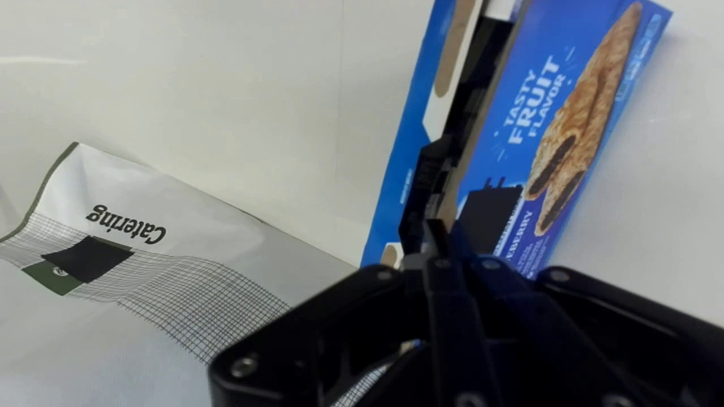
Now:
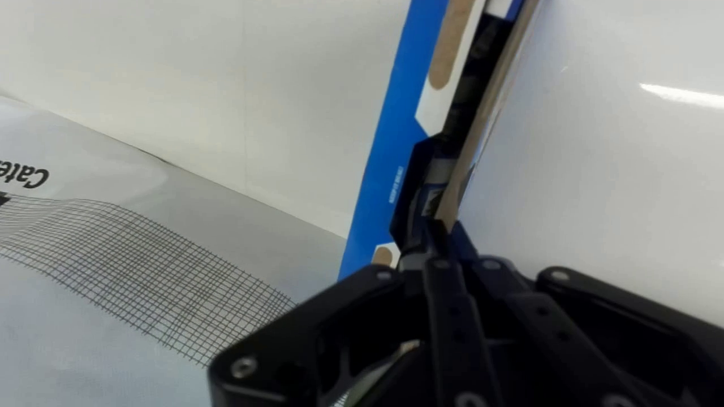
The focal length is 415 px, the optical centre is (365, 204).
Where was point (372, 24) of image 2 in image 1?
hidden
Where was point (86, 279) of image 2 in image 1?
[194, 335]
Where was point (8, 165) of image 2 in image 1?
[134, 222]
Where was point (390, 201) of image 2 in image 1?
moved
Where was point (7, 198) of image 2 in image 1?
[131, 252]
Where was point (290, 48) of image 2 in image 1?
[381, 121]
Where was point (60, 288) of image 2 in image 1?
[172, 342]
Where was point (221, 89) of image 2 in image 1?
[316, 158]
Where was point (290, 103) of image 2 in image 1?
[379, 170]
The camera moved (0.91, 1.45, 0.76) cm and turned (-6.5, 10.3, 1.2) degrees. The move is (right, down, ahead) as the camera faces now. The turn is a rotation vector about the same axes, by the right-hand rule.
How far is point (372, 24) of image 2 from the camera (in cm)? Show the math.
Match in image 1: hidden, so can't triangulate
Depth by eye ≈ 29.4 cm
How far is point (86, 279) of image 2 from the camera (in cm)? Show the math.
Match in image 1: (194, 335)
Lens distortion: small
With the camera's turn undone = (194, 335) rotated by (6.5, -10.3, -1.2) degrees = (108, 299)
Parallax in x = 108 − 86 = 22 px
Pixels from centre = 108 − 365 = -257 px
Depth = (focal length × move right − pixels from centre × move ahead) / parallax = (415 × 0.91 − (-257) × 0.76) / 22 = (377.65 − (-195.32)) / 22 = 572.97 / 22 = 26.0 cm
